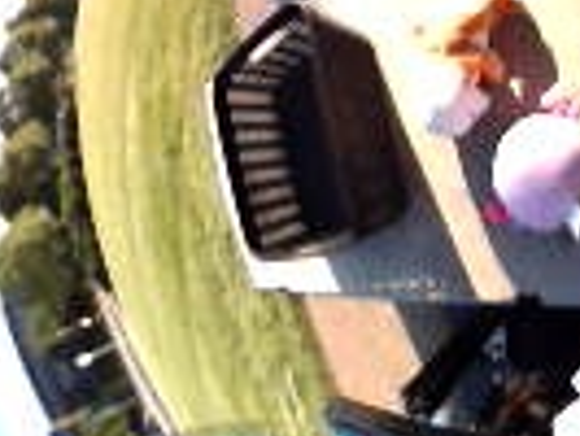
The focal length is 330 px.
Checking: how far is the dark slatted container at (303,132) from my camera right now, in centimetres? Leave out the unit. 66.6
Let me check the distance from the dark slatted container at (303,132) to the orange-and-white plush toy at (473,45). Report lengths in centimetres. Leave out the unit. 39.5
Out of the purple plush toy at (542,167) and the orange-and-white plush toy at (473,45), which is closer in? purple plush toy
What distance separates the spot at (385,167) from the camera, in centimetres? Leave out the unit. 47.6
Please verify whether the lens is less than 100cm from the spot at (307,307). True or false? false
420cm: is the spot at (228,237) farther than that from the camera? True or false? false
